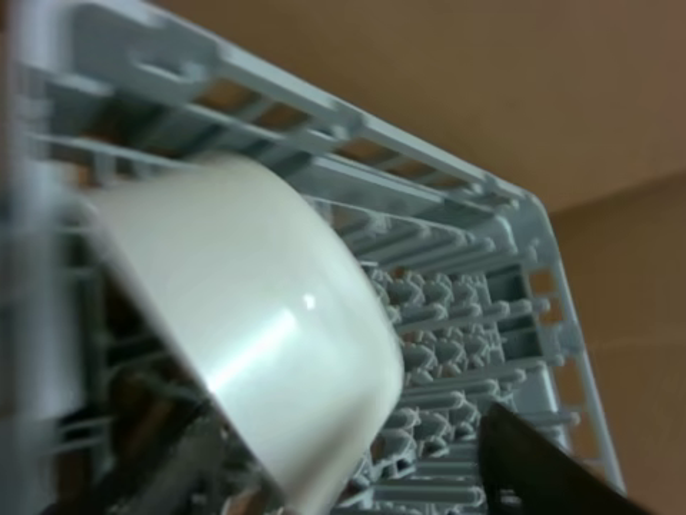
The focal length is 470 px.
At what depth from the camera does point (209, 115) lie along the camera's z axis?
0.720 ft

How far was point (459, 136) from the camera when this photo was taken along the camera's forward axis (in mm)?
404

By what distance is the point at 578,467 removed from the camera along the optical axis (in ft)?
0.217

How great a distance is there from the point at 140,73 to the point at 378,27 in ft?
0.463

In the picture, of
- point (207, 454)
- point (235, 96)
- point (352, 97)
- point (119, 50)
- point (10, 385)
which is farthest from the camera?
point (352, 97)

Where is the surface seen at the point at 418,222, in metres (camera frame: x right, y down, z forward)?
(0.062, -0.029, 0.382)

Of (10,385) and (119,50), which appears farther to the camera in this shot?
(119,50)

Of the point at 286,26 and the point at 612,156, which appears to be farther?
the point at 612,156

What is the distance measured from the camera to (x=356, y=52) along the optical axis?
0.935 ft

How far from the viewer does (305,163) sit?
283 mm

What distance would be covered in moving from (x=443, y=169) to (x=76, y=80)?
0.820 feet

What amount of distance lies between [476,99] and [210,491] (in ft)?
1.104

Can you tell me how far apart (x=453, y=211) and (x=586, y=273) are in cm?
25.7

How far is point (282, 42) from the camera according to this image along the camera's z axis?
0.269 m

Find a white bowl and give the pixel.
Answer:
(253, 329)

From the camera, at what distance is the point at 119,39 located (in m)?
0.171

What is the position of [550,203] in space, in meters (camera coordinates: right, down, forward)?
(0.258, -0.066, 0.570)

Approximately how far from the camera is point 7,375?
0.434 ft
